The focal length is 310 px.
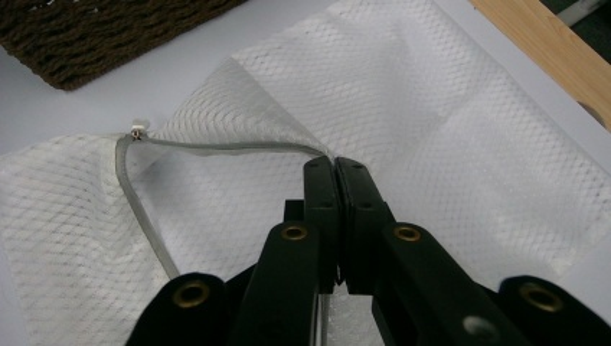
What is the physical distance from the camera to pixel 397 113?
0.25 m

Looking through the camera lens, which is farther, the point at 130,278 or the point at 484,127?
the point at 484,127

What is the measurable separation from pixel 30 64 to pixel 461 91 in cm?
31.5

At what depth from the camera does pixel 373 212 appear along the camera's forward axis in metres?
0.08

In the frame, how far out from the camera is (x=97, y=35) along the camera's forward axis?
0.694 feet

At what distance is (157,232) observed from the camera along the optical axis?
209mm

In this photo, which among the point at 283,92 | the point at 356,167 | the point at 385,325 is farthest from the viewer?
the point at 283,92

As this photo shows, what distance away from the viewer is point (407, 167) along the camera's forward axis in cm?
24.1

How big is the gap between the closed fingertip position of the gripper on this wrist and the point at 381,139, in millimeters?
145

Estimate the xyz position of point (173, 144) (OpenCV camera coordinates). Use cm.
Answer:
(-9.3, -2.0, 22.1)

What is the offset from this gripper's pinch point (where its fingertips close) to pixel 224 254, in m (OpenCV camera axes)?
(-0.063, 0.048, 0.095)

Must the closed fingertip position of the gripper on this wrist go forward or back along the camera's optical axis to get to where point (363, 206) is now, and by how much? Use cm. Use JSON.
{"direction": "back", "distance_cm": 2.8}

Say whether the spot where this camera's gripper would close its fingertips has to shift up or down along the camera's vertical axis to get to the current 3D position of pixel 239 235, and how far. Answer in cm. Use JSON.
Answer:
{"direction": "down", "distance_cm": 3.6}

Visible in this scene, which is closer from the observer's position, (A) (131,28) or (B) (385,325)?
(B) (385,325)

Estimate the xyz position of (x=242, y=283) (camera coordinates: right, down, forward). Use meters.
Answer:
(-0.013, 0.024, 0.067)

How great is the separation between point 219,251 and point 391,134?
0.15 metres

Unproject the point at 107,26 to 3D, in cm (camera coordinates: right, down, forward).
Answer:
(-13.4, -9.9, 21.0)

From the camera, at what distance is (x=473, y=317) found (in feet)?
0.16

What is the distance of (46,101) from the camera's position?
0.743 ft

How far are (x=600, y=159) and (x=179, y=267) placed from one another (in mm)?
343

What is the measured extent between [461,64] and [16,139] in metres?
0.35

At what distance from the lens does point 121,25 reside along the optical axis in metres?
0.22

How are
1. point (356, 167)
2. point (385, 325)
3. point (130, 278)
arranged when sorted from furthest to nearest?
point (130, 278) → point (356, 167) → point (385, 325)

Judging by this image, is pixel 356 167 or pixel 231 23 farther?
pixel 231 23

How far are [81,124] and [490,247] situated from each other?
311 mm

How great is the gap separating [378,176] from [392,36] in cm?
12.9

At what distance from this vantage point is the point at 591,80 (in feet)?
0.98
